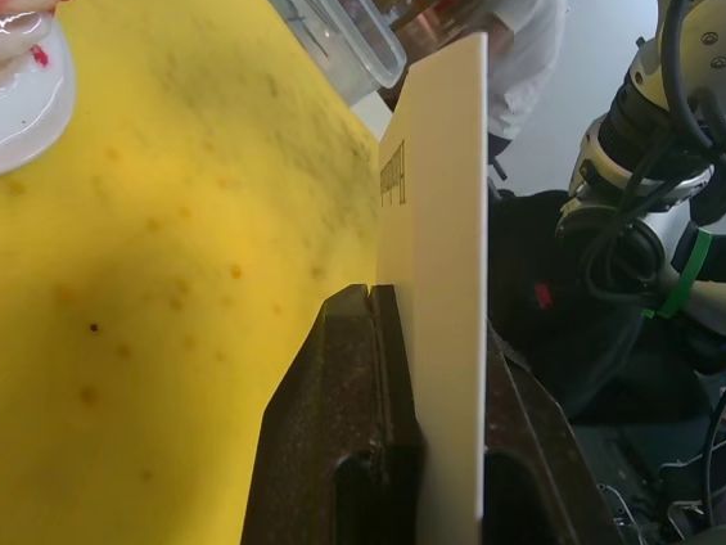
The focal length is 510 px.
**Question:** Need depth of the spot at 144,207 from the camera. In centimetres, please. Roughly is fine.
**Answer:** 17

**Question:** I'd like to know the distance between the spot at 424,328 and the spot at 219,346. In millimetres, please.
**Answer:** 124

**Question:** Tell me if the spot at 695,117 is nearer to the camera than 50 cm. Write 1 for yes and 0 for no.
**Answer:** 1

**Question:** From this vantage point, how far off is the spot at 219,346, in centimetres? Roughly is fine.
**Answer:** 17

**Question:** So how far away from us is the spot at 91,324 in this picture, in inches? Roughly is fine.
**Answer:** 5

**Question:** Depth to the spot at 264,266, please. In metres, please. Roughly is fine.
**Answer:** 0.22

